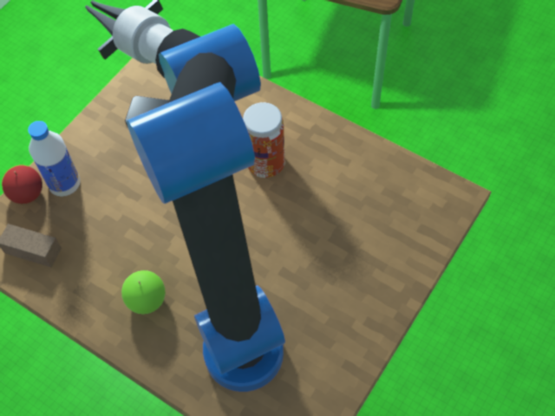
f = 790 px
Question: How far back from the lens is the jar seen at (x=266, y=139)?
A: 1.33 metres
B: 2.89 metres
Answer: A

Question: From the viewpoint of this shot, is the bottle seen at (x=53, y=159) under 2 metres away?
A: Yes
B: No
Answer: A

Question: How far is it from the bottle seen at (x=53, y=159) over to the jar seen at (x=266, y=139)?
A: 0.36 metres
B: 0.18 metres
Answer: A

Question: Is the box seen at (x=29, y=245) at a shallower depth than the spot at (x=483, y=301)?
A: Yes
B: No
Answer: A

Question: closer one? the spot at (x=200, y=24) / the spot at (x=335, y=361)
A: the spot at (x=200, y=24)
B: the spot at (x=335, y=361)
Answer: B

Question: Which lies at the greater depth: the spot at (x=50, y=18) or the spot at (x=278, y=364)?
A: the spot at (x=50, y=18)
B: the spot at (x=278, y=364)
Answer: A

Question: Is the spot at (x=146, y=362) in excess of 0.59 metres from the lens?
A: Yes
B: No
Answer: A

